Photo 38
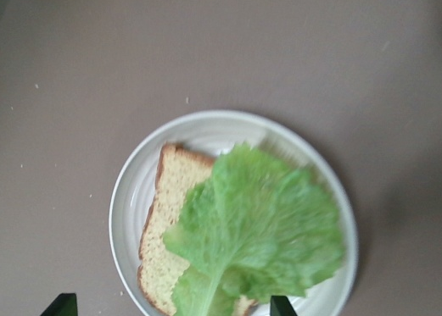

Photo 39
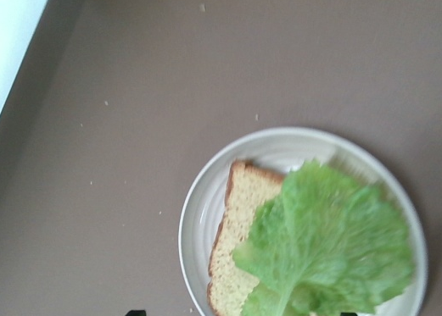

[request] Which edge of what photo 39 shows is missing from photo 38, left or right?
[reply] Left.
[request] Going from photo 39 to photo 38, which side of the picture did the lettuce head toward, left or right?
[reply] Left.
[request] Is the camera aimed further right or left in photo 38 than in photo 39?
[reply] Right.
